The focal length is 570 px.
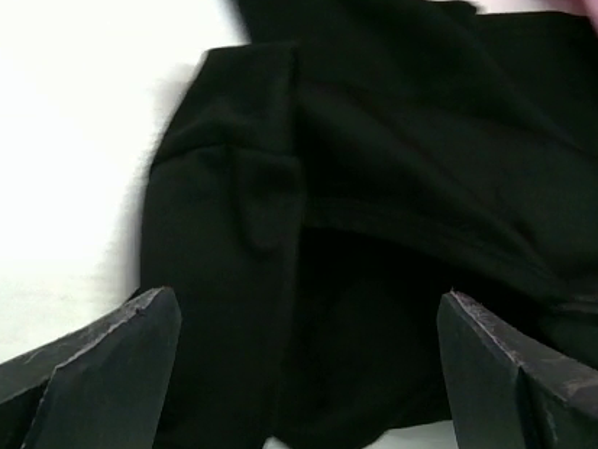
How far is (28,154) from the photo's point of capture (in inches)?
9.72

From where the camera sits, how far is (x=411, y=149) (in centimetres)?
24.4

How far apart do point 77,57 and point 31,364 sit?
0.205 m

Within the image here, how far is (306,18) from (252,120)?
0.100 m

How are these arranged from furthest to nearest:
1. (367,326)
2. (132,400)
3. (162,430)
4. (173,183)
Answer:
(367,326) > (173,183) > (162,430) > (132,400)

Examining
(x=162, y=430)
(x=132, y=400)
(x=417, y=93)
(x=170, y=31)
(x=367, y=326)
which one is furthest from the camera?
(x=417, y=93)

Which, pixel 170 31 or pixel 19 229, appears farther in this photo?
pixel 170 31

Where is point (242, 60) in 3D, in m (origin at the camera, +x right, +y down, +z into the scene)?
(-0.025, -0.073, 0.256)

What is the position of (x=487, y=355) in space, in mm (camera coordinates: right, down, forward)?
(34, 24, 101)

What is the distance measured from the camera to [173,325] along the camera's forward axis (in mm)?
151

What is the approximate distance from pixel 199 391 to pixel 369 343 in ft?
0.274

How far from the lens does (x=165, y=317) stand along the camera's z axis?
0.144 metres

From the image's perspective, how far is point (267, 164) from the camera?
0.755 feet

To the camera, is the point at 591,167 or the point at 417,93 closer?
the point at 591,167

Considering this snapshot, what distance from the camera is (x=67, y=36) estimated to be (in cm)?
26.7

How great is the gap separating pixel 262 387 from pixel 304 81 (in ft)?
0.443

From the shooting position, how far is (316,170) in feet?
0.814

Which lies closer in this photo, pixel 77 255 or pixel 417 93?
pixel 77 255

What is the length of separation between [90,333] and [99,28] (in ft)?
0.673

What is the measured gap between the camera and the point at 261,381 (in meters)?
0.216

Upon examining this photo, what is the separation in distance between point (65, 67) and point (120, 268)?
9.6 cm

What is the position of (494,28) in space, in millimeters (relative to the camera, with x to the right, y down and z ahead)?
(125, -125, 359)

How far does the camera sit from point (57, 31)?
0.874 feet
